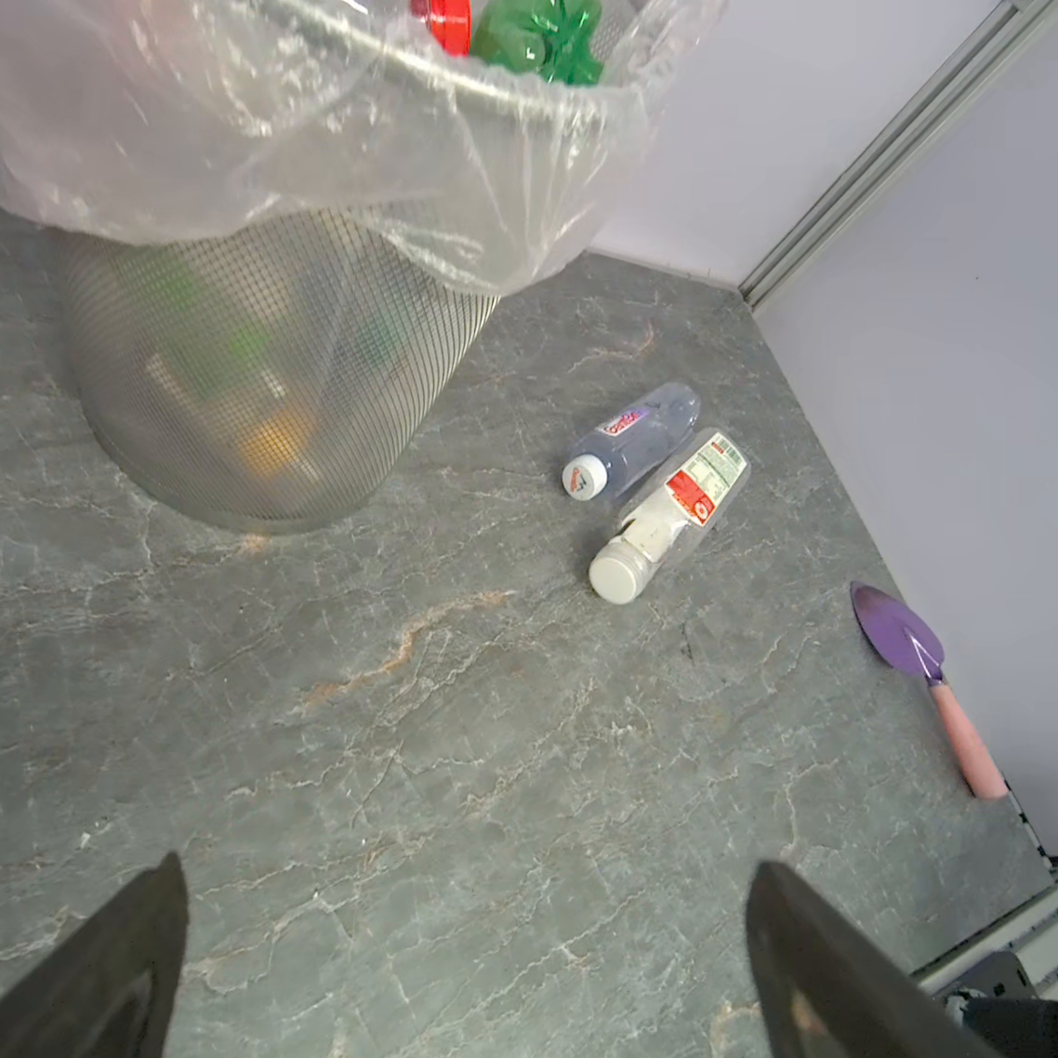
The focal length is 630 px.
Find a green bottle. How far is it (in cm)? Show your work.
Pixel: (505, 40)
Edges: (471, 42), (590, 42)
Apparent size = 590 - 471 = 119 px
Real size ~ 5.2 cm
Depth = focal length * real size / apparent size = 630 * 5.2 / 119 = 27.5 cm
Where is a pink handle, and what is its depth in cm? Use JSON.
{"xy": [963, 737], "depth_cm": 58.2}
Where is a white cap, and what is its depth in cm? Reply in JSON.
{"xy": [585, 474], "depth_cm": 49.8}
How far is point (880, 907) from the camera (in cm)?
47.4
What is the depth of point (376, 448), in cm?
35.3
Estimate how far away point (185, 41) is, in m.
0.156
